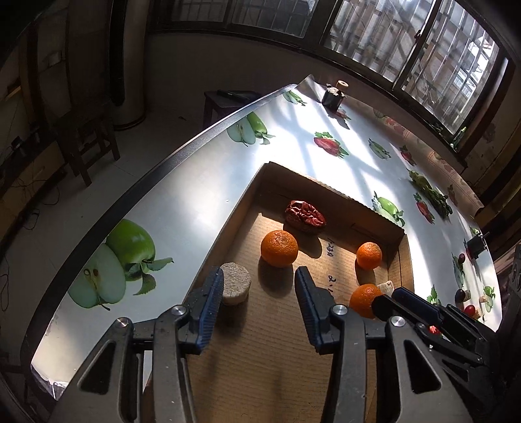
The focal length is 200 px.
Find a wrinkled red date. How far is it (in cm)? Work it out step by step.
Position in the image: (302, 216)
Endpoints: (286, 208), (324, 227)
Size in the image = √((324 - 286)² + (227 - 208)²) = 42 px
True size ≈ 4.3 cm
Depth = focal length × true size / size in the image = 200 × 4.3 / 42 = 20.5 cm
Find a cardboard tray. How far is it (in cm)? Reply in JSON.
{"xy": [259, 370], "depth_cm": 12.4}
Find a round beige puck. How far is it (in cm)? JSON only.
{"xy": [237, 281], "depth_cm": 14.3}
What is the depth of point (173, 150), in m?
1.338
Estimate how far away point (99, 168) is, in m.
1.068
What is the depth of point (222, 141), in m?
0.241
